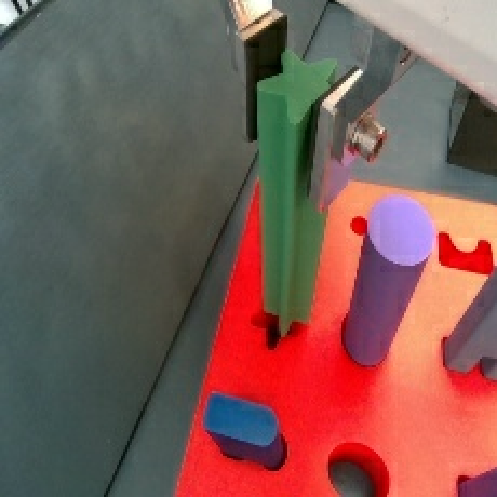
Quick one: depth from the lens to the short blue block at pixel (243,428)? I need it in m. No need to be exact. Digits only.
0.18
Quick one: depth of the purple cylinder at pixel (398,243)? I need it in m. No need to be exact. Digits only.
0.16
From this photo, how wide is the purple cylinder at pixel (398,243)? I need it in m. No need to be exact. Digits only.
0.03
